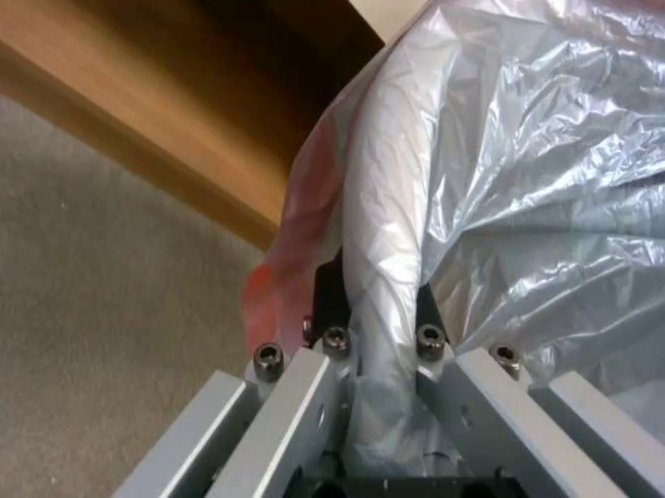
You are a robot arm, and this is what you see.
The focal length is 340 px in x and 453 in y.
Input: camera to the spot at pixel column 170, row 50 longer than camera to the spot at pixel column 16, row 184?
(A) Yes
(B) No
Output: (A)
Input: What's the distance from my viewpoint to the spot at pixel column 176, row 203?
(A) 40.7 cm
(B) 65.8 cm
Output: (A)
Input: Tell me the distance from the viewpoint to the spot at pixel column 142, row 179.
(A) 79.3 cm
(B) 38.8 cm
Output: (B)
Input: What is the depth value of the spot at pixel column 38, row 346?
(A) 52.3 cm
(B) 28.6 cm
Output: (B)
